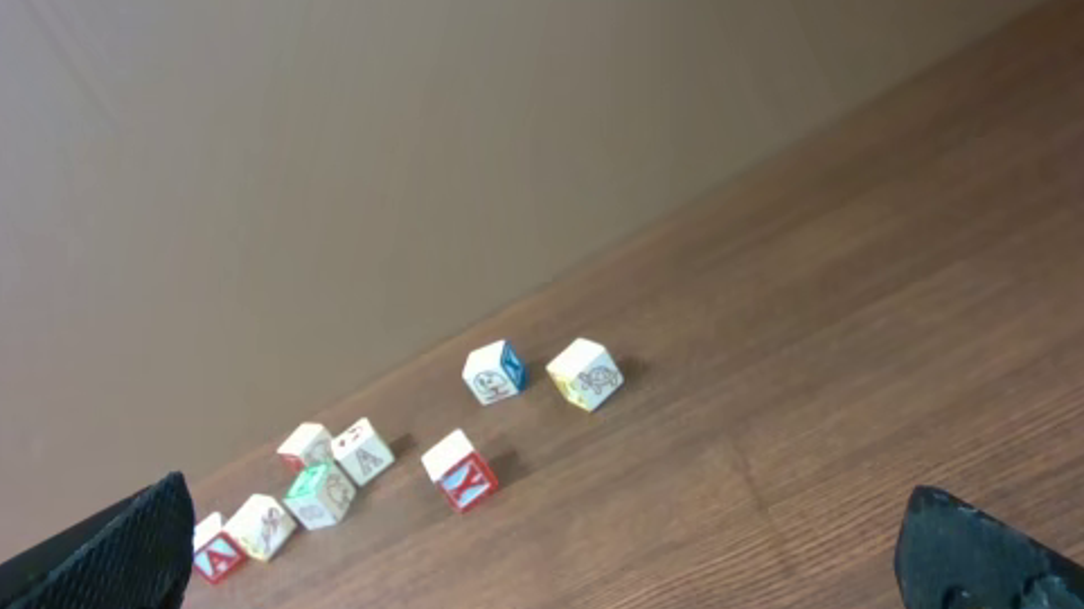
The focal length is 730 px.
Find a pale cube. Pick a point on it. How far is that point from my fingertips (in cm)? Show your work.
Where the fingertips would meet: pixel (543, 522), depth ~ 9.5 cm
Pale cube: pixel (359, 447), depth ~ 51.0 cm
Ahead = object depth - fingertip depth = 51.0 - 9.5 = 41.5 cm
Right of the fingertips ~ -12.9 cm
Down from the fingertips ~ 10.1 cm
Total distance = sqrt(ahead**2 + right**2 + down**2) = sqrt(41.5**2 + (-12.9)**2 + 10.1**2) = 44.6 cm
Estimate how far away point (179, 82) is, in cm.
55.3
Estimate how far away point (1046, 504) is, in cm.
26.4
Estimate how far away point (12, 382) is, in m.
0.62
